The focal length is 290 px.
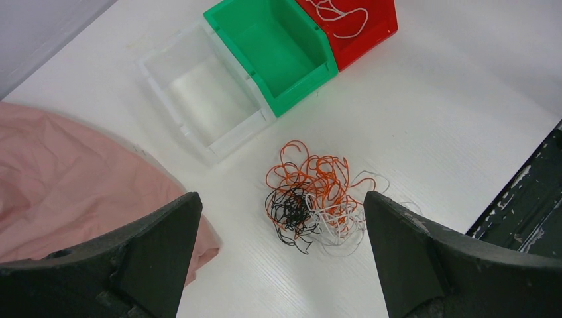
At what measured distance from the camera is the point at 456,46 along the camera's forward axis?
47.3 cm

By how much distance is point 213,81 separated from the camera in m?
0.479

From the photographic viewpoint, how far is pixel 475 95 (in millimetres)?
456

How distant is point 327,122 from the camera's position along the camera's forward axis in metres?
0.457

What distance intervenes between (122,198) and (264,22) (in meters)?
0.362

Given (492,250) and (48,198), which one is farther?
(48,198)

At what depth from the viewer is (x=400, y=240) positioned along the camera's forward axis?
101mm

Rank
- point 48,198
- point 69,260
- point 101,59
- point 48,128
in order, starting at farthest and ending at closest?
point 101,59 → point 48,128 → point 48,198 → point 69,260

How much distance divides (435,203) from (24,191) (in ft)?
2.094

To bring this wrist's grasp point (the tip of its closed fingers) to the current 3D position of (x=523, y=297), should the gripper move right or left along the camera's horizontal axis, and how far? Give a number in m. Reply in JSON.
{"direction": "right", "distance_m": 0.045}

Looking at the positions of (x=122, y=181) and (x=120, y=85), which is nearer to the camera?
(x=122, y=181)

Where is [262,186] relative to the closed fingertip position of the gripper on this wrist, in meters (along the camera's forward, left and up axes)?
(0.293, 0.034, -0.023)

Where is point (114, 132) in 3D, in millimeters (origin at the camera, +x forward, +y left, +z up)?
(471, 284, 46)

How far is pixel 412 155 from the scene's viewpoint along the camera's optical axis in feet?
1.449

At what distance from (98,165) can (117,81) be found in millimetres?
158

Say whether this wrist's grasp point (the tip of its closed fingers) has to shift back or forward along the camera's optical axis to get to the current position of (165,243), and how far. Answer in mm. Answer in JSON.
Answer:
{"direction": "back", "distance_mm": 46}

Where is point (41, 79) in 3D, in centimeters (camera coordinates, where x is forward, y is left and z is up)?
(49.6, 42.8, 14.0)

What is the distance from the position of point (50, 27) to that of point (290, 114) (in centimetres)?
44.9

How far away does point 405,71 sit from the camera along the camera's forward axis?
468mm

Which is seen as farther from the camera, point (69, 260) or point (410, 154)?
point (410, 154)

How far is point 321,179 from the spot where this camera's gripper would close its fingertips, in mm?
293

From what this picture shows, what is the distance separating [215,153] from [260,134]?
0.261ft

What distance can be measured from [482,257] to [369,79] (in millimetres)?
443

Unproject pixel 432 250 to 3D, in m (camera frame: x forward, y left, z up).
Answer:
(0.080, -0.041, -0.025)

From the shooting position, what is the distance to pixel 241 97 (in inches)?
18.58

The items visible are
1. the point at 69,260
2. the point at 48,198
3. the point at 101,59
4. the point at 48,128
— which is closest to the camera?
the point at 69,260

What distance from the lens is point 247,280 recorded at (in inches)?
16.43
